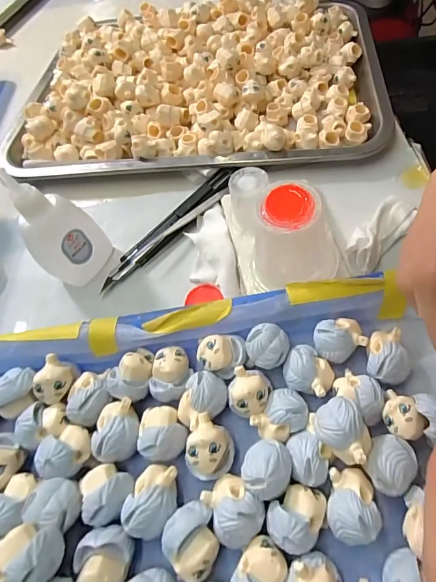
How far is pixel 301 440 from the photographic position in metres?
0.21

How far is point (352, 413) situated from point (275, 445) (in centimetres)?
4.1

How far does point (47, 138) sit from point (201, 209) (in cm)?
17.3

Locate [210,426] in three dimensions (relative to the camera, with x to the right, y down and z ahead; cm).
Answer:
(0.0, 6.4, 21.8)

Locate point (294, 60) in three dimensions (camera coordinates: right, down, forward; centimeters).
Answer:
(7.2, -21.6, 32.6)

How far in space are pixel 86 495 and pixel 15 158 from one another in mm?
299

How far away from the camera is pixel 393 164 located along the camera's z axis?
0.29 meters

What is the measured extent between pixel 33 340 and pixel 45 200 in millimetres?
83

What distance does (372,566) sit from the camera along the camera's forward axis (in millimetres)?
194

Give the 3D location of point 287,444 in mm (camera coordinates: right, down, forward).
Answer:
(38, 73, 212)

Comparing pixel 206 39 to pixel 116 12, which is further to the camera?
pixel 116 12

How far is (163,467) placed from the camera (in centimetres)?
22.4

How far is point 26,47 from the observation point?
1.662 feet

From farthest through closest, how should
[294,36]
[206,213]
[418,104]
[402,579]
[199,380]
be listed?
[418,104]
[294,36]
[206,213]
[199,380]
[402,579]

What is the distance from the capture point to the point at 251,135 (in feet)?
1.02

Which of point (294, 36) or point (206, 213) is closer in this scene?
point (206, 213)

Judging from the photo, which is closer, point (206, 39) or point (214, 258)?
point (214, 258)

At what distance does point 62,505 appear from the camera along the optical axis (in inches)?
8.55

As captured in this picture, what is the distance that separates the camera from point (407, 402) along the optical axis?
197mm

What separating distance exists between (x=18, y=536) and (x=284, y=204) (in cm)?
18.9

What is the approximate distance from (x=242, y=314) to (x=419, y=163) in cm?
19.6

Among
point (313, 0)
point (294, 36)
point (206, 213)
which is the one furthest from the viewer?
point (313, 0)

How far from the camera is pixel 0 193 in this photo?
383 millimetres
